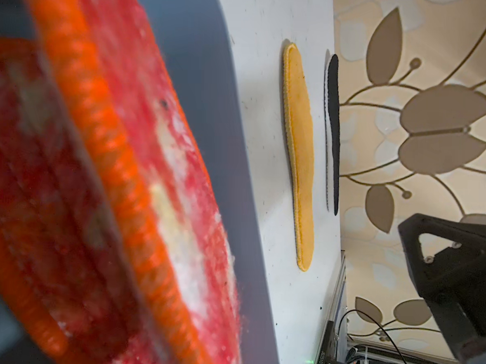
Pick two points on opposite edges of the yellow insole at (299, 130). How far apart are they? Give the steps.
Real size ≈ 23.6 cm
Edge pixels: (292, 43), (310, 264)
Size in the image = √((310 - 292)² + (264 - 43)²) = 222 px
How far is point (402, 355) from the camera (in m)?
0.730
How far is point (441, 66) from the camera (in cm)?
47.5
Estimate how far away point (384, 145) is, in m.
0.560
